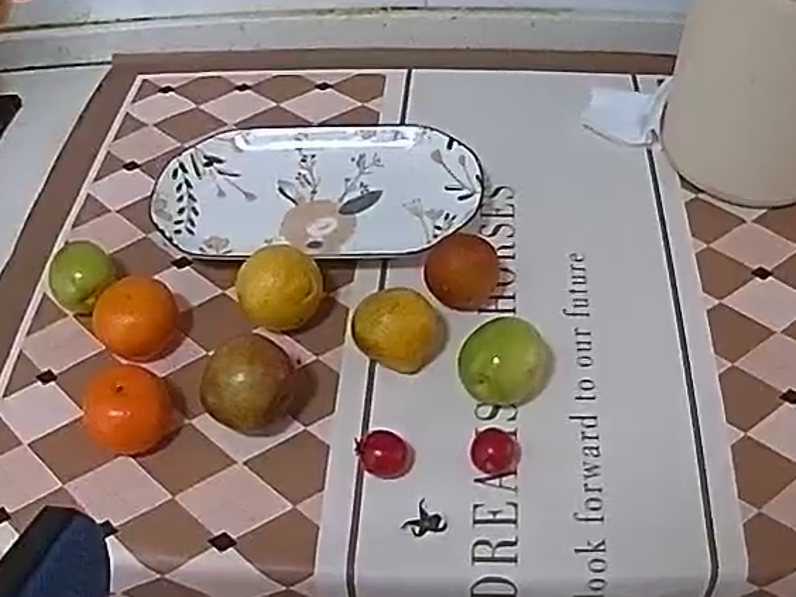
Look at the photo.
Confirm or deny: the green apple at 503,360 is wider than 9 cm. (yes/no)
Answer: No.
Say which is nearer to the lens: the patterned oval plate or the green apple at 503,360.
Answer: green apple
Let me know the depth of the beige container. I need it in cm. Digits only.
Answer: 62.7
